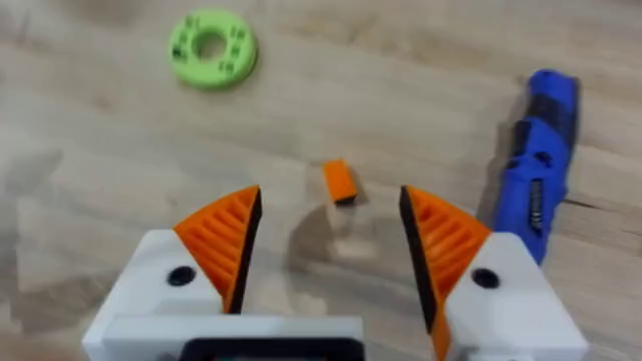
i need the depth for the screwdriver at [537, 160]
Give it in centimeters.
32.2 cm
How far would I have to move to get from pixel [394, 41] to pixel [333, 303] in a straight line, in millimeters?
275 mm
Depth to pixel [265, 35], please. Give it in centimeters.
39.6 cm
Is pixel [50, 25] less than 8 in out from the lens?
nope
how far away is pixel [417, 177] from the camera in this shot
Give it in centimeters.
36.3 cm
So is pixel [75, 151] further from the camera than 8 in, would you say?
yep
